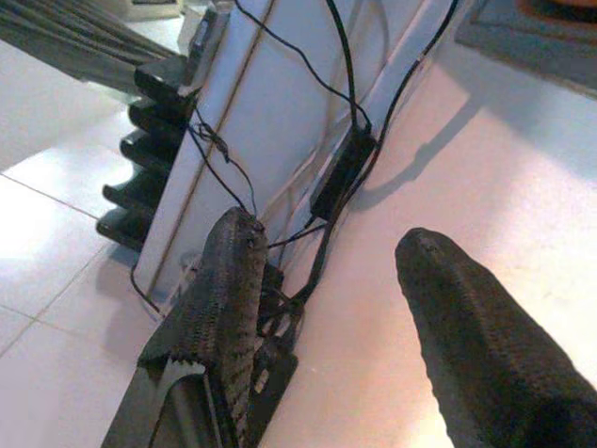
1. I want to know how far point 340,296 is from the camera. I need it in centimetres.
36.6 cm
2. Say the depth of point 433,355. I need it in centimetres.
8.1 cm
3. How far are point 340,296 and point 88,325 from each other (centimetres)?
50.1 cm
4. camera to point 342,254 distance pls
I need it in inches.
16.4 in
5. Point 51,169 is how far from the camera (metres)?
0.881 m
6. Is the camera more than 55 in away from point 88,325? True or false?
false
